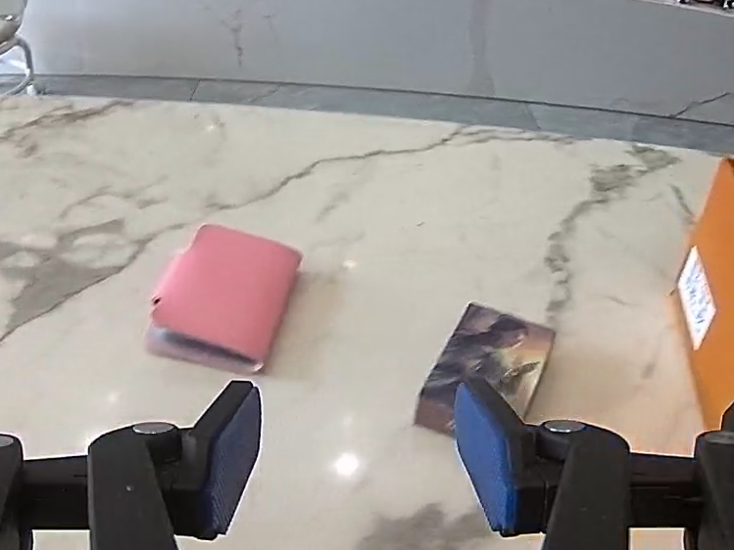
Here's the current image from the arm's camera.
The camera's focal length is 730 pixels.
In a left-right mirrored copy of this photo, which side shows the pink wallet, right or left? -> right
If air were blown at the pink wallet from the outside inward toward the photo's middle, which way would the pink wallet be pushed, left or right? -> right
